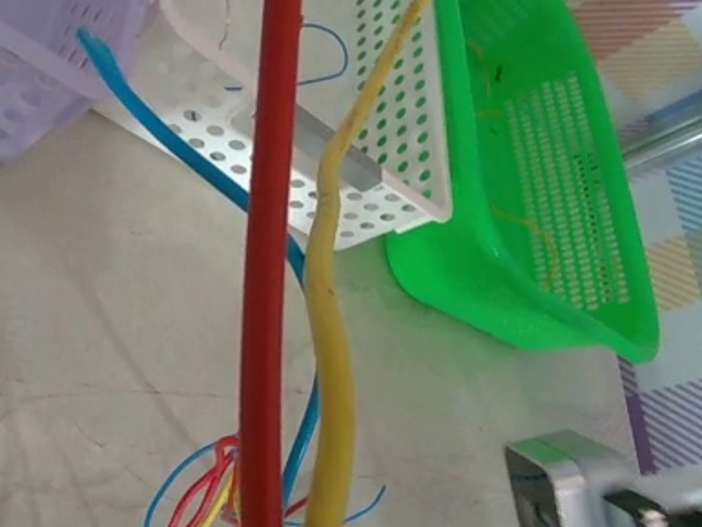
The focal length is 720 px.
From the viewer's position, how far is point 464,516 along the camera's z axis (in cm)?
47.5

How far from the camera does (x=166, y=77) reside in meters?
0.32

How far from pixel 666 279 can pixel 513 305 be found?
0.47m

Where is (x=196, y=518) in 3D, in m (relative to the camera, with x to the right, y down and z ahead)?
(-0.069, 0.113, 0.306)

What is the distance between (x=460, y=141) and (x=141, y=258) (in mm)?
208

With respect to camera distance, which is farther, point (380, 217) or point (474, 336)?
point (474, 336)

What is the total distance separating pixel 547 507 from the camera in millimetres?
213

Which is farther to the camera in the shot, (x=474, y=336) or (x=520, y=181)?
(x=520, y=181)

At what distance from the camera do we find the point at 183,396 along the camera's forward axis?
13.10 inches

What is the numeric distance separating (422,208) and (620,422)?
450 mm

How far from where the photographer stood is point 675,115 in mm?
898

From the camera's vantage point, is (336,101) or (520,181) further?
(520,181)

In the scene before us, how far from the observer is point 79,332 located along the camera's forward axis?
0.30 m

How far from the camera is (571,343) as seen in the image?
55.0cm

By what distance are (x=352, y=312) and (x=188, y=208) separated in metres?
0.13

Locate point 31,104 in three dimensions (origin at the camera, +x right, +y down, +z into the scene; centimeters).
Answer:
(-12.1, -6.0, 26.2)

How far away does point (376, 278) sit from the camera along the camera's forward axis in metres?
0.49

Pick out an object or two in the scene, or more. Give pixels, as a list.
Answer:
- blue cable [172, 139]
- yellow cable [323, 289]
- red cable [268, 234]
